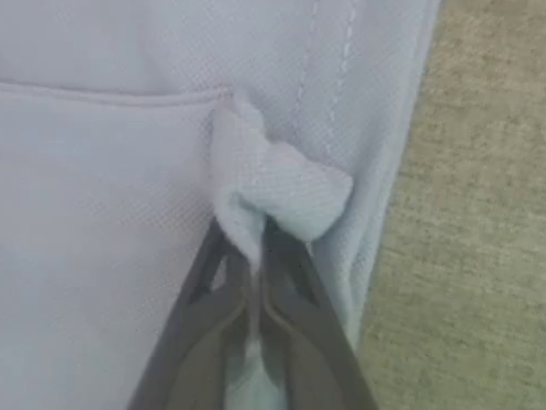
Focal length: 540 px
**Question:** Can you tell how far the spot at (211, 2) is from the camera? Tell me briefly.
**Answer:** The estimated depth of the spot at (211, 2) from the camera is 9.3 cm.

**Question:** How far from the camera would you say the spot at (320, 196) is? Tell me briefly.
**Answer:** The spot at (320, 196) sits 8.9 cm from the camera.

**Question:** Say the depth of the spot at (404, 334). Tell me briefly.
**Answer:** Looking through the camera, the spot at (404, 334) is about 9.6 cm away.

